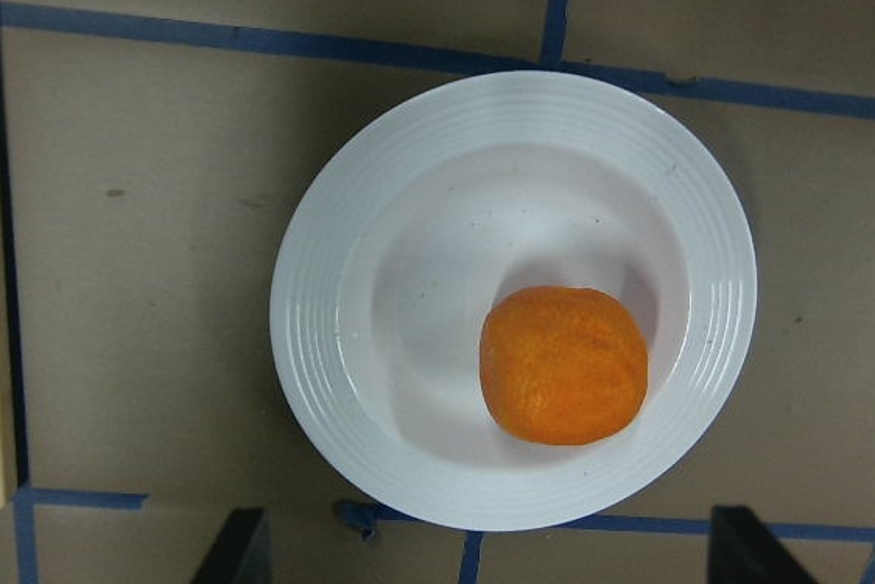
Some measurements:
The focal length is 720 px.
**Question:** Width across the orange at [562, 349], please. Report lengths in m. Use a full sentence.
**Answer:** A grasp on the orange at [562, 349] requires a jaw opening of about 0.078 meters.

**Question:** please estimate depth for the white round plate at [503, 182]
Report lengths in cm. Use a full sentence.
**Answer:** The distance from the camera to the white round plate at [503, 182] is 34.7 centimeters.

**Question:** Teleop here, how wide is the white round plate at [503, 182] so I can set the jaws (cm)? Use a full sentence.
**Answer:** The estimated width of the white round plate at [503, 182] is 24.2 centimeters.

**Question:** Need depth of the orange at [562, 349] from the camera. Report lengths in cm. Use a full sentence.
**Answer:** In camera coordinates, the orange at [562, 349] has a depth of 32.9 centimeters.

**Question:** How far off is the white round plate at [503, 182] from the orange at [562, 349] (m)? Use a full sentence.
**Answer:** A string stretched from the orange at [562, 349] to the white round plate at [503, 182] would measure 0.084 meters.

